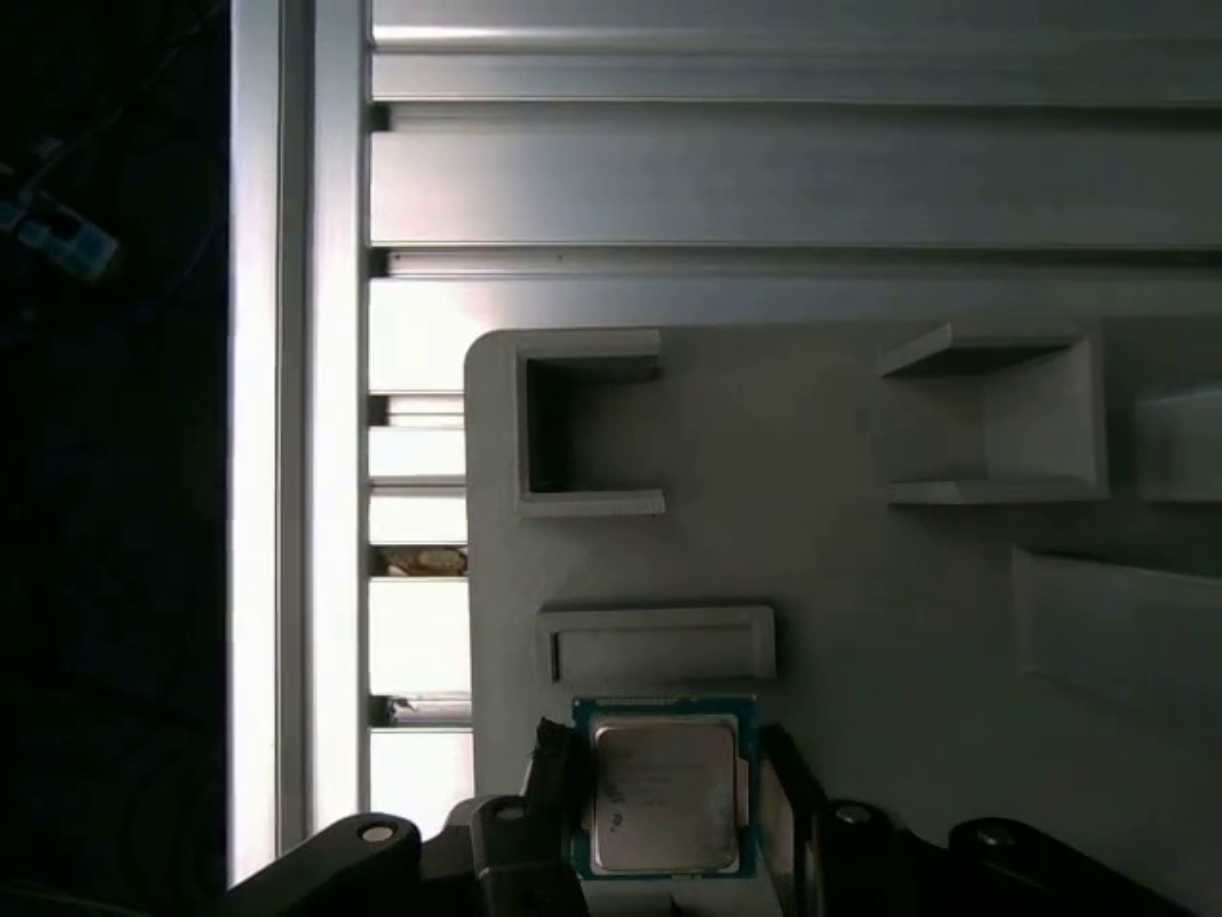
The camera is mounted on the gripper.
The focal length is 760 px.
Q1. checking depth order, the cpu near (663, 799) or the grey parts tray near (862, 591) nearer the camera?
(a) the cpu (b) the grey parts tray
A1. a

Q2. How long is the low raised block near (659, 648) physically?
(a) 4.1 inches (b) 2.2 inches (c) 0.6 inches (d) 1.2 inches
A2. b

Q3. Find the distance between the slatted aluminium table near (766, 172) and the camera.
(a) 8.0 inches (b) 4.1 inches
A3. a

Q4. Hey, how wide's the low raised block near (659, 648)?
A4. 0.7 inches

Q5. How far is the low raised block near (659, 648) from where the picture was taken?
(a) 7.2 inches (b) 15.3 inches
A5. a

